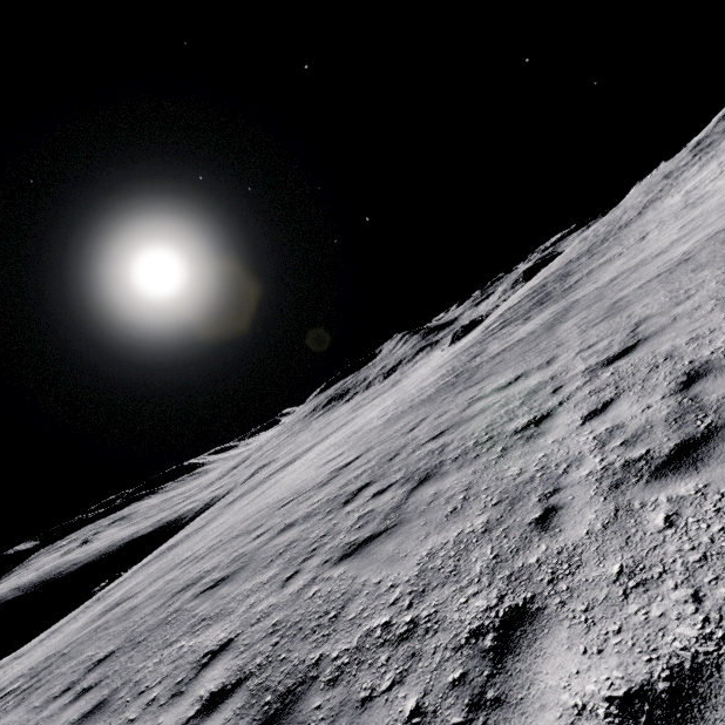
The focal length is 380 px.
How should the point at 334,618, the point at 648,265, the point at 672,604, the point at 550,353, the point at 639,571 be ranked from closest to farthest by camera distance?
1. the point at 672,604
2. the point at 639,571
3. the point at 334,618
4. the point at 550,353
5. the point at 648,265

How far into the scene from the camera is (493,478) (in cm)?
532

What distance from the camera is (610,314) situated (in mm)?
10523

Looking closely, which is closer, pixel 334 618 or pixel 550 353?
pixel 334 618

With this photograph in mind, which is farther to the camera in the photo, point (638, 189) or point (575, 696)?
point (638, 189)

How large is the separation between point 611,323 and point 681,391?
5.81 metres

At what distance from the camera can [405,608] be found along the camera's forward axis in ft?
12.2

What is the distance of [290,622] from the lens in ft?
15.3

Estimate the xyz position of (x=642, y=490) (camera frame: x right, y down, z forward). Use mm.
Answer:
(2483, 1142, 3354)

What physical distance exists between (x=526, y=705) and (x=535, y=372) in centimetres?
823

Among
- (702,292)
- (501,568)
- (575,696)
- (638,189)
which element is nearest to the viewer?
(575,696)

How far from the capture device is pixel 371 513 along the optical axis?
6685 mm

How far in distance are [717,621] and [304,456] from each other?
5071cm

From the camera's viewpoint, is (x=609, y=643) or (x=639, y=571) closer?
(x=609, y=643)

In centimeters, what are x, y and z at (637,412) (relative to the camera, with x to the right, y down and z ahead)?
(342, 62, 469)

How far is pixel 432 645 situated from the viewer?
3.08 meters

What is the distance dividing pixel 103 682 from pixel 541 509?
7.40 metres

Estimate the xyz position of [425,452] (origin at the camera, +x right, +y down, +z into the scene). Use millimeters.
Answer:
(1393, 1997, 8365)

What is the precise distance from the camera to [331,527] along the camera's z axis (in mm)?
7157

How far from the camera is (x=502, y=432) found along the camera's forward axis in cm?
684

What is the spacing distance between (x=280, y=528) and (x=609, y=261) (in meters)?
25.7

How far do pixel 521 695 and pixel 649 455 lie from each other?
261 cm

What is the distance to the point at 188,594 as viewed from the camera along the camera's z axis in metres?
8.16
